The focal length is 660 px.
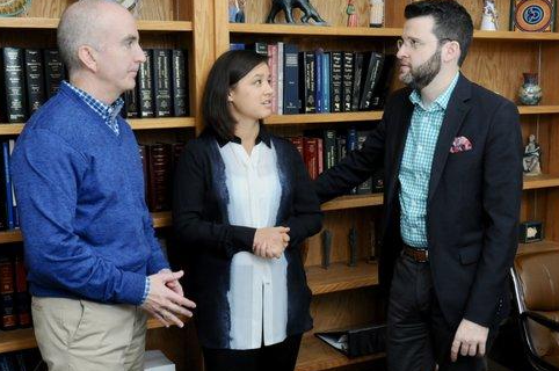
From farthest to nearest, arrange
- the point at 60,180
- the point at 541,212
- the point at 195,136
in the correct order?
the point at 541,212 → the point at 195,136 → the point at 60,180

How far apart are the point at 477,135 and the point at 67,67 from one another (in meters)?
1.22

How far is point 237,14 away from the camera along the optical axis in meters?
2.52

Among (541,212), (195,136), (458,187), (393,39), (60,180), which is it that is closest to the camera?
(60,180)

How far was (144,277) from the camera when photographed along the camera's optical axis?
175 cm

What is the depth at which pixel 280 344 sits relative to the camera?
2228mm

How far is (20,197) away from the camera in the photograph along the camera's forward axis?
161 cm

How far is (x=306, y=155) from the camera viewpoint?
8.86 feet

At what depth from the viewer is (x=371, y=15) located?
9.20 feet

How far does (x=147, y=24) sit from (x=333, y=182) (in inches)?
35.0

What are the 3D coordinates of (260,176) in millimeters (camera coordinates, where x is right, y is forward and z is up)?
(-63, 2191, 29)

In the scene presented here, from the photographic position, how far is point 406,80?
7.11 ft

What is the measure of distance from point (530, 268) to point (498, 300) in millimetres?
807

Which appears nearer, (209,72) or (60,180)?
(60,180)

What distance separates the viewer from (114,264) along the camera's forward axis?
1723 millimetres

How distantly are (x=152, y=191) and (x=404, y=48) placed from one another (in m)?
1.02

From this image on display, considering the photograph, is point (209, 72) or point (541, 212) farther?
point (541, 212)

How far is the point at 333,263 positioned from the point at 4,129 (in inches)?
59.9

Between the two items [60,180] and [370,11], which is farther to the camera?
[370,11]

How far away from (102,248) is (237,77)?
76 centimetres

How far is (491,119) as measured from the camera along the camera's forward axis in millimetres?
2045

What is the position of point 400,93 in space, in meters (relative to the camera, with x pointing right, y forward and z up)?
(0.43, 2.35, 0.33)

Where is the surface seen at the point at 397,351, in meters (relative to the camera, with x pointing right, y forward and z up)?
(0.39, 2.23, -0.55)
